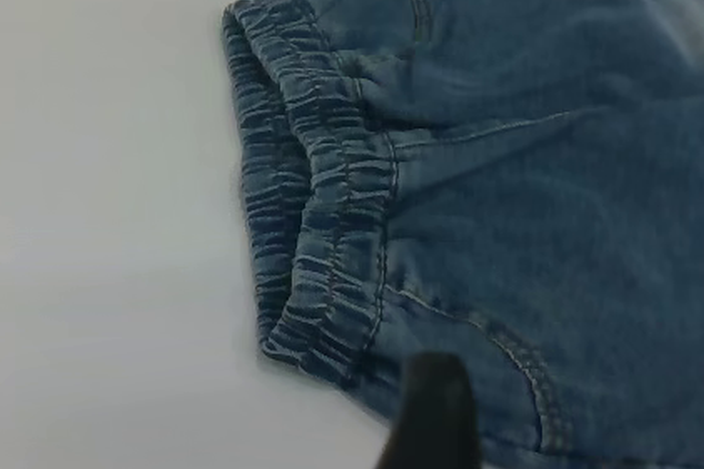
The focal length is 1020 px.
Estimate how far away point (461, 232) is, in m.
0.498
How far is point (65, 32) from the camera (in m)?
0.596
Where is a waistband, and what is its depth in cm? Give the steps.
Location: (311, 207)
Edge pixels: (244, 198), (396, 180)
Size in pixels = √((396 − 244)² + (198 − 180)²) = 153 px
Real size ≈ 7.7 cm
Depth = focal length × real size / size in pixels = 1020 × 7.7 / 153 = 51.3 cm
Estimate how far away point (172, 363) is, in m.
0.486
